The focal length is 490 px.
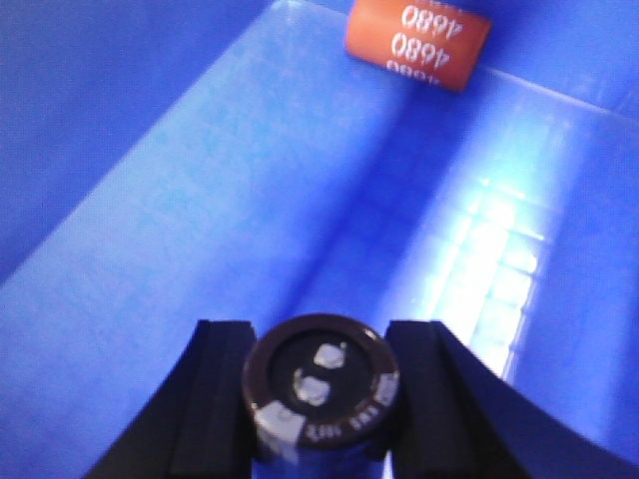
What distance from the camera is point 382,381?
0.086 m

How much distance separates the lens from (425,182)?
1.003 ft

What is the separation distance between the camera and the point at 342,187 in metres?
0.303

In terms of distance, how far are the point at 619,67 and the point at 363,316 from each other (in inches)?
8.44

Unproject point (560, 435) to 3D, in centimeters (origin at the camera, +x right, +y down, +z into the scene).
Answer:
(3.3, 2.9, 7.0)

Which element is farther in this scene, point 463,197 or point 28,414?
point 463,197

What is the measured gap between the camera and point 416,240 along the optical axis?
0.289 meters

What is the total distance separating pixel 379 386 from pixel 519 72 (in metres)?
0.309

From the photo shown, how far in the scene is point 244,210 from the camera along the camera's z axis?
29.4 cm

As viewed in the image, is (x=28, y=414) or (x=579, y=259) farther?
(x=579, y=259)

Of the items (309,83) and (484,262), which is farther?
(309,83)

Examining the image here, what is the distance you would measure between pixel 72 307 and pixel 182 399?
0.685ft

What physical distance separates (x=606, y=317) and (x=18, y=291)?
30.6 centimetres

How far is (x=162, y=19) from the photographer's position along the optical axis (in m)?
0.280

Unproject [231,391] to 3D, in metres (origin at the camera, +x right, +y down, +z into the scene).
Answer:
(-0.015, 0.028, 0.086)

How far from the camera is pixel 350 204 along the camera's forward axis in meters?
0.297

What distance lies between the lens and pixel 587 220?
0.961ft

